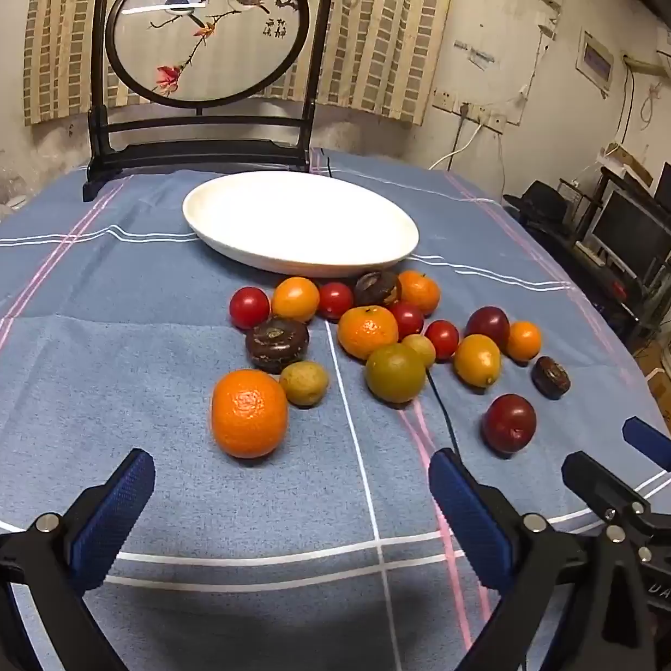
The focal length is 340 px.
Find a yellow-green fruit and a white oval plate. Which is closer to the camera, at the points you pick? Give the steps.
Yellow-green fruit: at (303, 380), depth ≈ 19.5 cm
White oval plate: at (269, 220), depth ≈ 36.6 cm
Depths: 19.5 < 36.6
Closer: yellow-green fruit
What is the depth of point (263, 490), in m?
0.165
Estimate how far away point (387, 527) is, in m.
0.155
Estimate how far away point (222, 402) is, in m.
0.156
